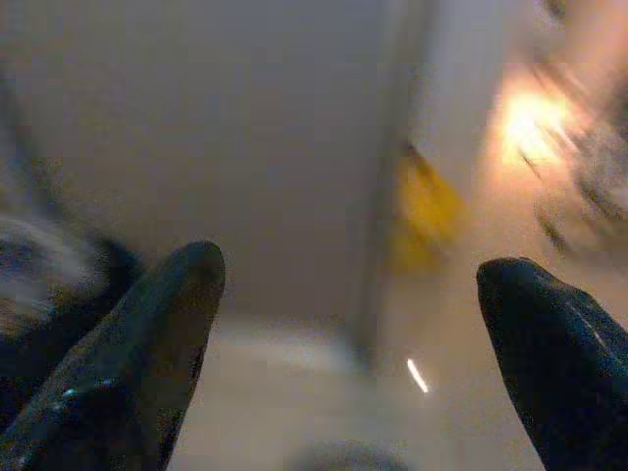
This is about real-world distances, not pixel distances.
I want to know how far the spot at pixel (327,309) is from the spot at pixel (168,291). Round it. 30 in
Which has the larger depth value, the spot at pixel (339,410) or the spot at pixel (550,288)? the spot at pixel (339,410)
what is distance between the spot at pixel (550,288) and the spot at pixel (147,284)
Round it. 3 in
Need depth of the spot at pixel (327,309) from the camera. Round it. 32 in
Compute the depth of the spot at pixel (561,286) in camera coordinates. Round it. 3 in
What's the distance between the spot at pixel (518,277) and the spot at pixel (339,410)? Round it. 32 in
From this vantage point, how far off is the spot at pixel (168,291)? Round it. 3 in
